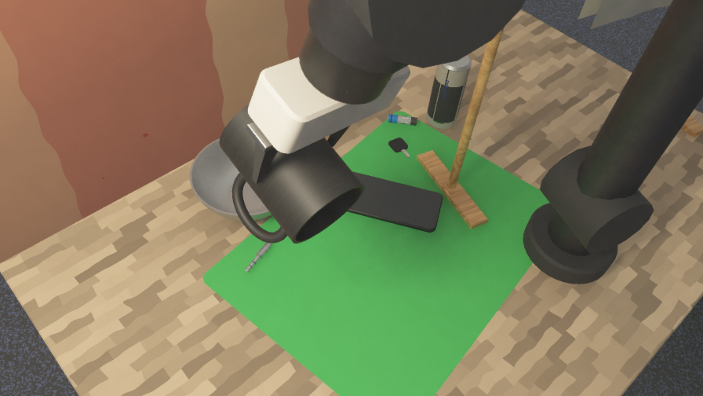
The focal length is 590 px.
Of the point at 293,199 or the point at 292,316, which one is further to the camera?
the point at 292,316

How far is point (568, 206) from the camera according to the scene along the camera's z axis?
0.777m

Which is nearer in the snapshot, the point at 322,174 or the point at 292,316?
the point at 322,174

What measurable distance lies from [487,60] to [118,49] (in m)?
0.655

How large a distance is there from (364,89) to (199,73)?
0.893 metres

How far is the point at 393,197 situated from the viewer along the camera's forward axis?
0.918 metres

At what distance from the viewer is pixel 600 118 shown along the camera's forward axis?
3.538ft

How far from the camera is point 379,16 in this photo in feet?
0.953

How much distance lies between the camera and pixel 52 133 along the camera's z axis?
1.048m

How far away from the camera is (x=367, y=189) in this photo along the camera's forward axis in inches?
36.40

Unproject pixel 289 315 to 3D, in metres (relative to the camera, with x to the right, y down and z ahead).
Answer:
(-0.083, 0.156, 0.788)

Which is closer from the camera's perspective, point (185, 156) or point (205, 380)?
point (205, 380)

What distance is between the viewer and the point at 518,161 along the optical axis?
0.996m

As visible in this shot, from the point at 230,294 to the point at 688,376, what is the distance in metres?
1.464

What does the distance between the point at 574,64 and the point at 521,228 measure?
17.72 inches

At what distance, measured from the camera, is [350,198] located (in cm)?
52.5

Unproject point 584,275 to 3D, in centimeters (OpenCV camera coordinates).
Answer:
(32.4, 10.8, 82.4)
